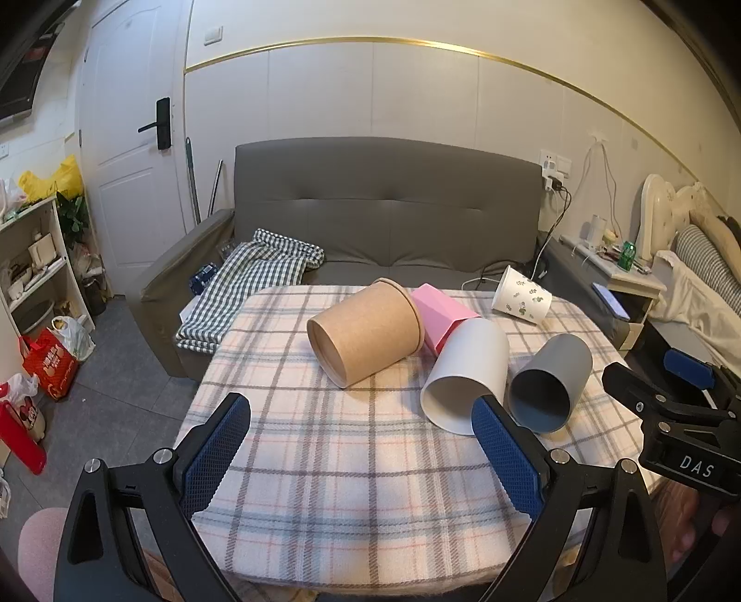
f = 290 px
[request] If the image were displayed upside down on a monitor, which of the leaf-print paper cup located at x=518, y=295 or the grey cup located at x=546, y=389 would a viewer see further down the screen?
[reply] The leaf-print paper cup
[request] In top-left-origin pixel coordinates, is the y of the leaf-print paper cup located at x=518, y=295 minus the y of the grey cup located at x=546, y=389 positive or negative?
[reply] Negative
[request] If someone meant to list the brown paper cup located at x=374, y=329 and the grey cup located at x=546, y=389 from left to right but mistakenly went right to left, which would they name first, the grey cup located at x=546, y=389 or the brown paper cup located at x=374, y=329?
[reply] The grey cup
